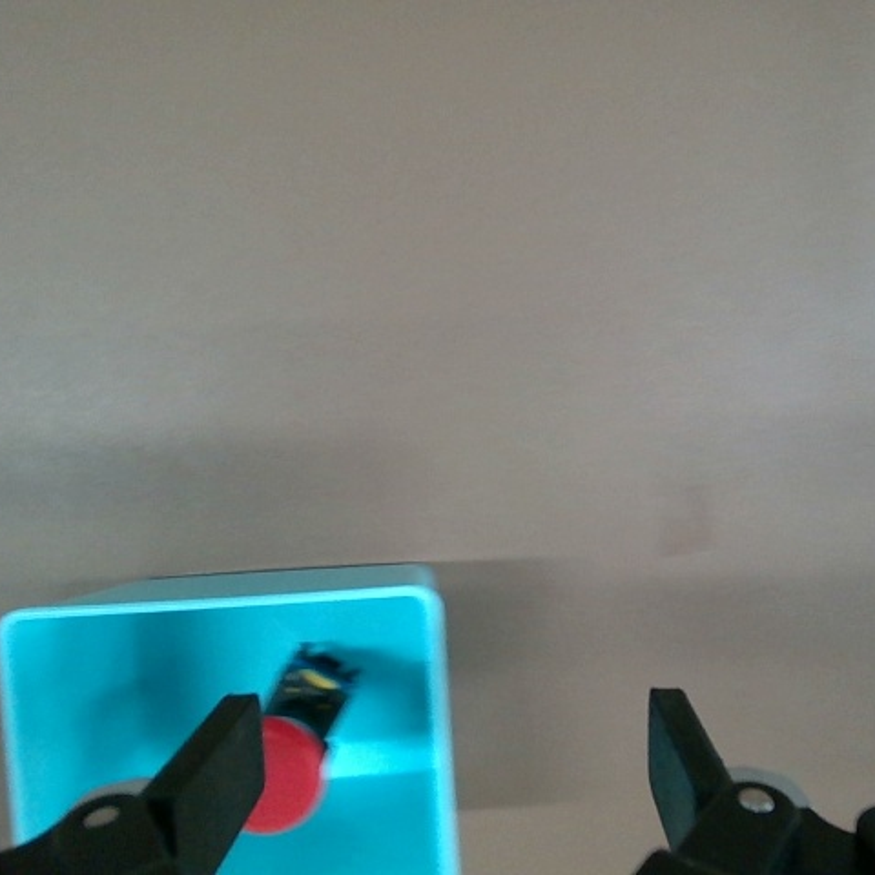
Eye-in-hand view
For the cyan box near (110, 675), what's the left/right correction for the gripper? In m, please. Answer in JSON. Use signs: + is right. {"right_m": -0.144}
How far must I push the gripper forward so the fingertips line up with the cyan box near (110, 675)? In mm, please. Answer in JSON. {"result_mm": 107}
